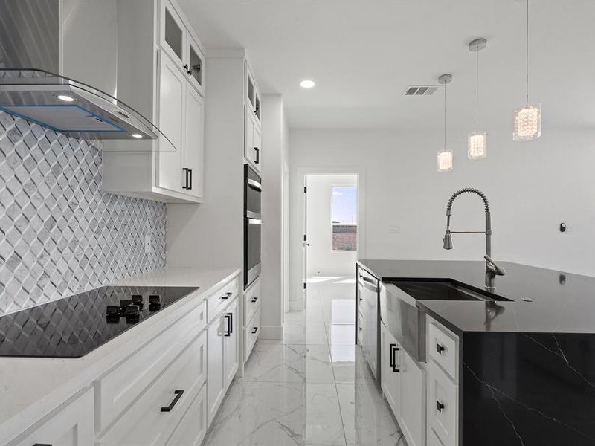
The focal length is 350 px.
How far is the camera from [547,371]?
108 cm

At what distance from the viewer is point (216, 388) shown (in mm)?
2031

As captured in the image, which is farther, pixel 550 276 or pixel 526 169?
pixel 526 169

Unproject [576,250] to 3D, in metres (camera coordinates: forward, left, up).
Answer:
(5.40, -4.29, -0.43)

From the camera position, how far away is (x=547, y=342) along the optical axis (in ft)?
3.52

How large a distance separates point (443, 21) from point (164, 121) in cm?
209

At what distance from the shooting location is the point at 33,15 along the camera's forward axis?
1.18 meters

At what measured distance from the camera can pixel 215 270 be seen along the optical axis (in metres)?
2.56

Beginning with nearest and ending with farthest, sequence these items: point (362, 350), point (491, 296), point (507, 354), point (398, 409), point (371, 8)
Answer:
point (507, 354) < point (491, 296) < point (398, 409) < point (371, 8) < point (362, 350)

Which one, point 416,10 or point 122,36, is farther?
point 416,10

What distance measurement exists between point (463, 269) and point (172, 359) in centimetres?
215

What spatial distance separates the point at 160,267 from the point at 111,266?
0.69 meters

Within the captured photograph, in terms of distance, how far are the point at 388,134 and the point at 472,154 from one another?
7.88ft

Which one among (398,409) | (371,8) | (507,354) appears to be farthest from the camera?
(371,8)

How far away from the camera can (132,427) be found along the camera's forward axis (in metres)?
1.06

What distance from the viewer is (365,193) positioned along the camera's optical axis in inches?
213

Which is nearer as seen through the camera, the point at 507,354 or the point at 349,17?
the point at 507,354

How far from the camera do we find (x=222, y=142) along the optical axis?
2.85 m

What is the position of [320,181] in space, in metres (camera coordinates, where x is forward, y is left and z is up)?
(8.75, -0.56, 1.04)

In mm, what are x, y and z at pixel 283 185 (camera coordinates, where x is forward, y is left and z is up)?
(4761, 190, 513)

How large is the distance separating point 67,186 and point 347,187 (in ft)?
24.9

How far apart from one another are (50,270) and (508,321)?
71.7 inches

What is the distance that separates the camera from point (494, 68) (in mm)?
3300
